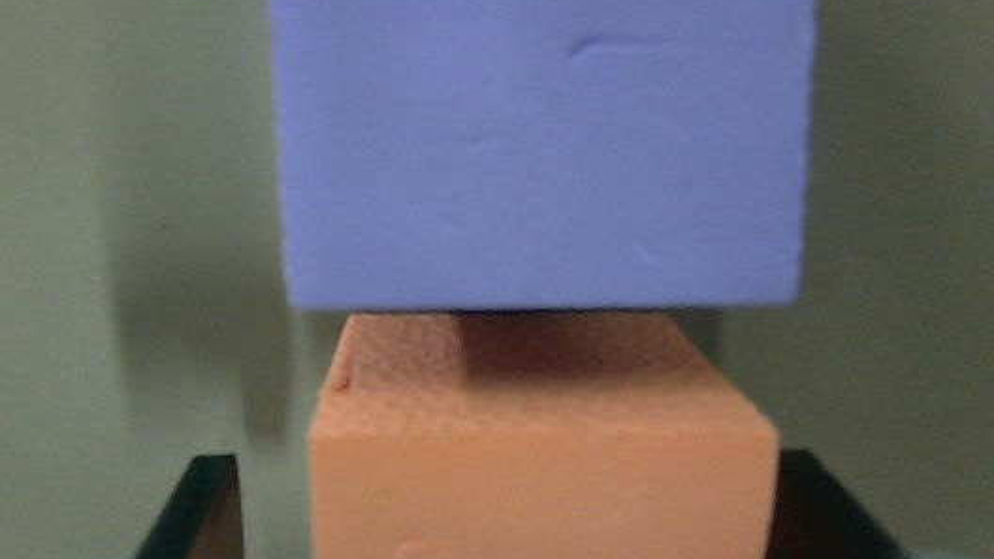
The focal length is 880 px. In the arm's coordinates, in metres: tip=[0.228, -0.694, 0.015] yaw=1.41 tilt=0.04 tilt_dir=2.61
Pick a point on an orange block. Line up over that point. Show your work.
Orange block: at (535, 524)
Where the gripper would land: (500, 472)
Error right in the picture ~ 0.001 m
Error up in the picture ~ 0.013 m, after correcting for the viewing angle (in raw pixels, the point is below the landing spot)
Picture right, in the arm's axes = (cos(yaw), sin(yaw)) = (cos(1.41), sin(1.41)) = (0.160, 0.987)
Picture up, in the arm's axes = (-sin(yaw), cos(yaw)) = (-0.987, 0.160)
Move = error right * picture right + error up * picture up = 0.001 * (0.160, 0.987) + 0.013 * (-0.987, 0.160) = (-0.013, 0.003) m
New position = tip + move = (0.228, -0.694) + (-0.013, 0.003) = (0.215, -0.691) m
Length of the move = sqrt((-0.013)**2 + 0.003**2) = 0.013 m
Lined up to begin with (within 0.02 m)? 0.013 < 0.02, so yes
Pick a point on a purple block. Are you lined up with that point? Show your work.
Purple block: at (545, 55)
Where the gripper would land: (500, 472)
Error right in the picture ~ 0.002 m
Error up in the picture ~ 0.070 m
Picture right, in the arm's axes = (cos(yaw), sin(yaw)) = (cos(1.41), sin(1.41)) = (0.160, 0.987)
Picture up, in the arm's axes = (-sin(yaw), cos(yaw)) = (-0.987, 0.160)
Move = error right * picture right + error up * picture up = 0.002 * (0.160, 0.987) + 0.070 * (-0.987, 0.160) = (-0.069, 0.013) m
New position = tip + move = (0.228, -0.694) + (-0.069, 0.013) = (0.159, -0.681) m
Length of the move = sqrt((-0.069)**2 + 0.013**2) = 0.070 m
Lined up (within 0.02 m)? 0.070 >= 0.02, so no
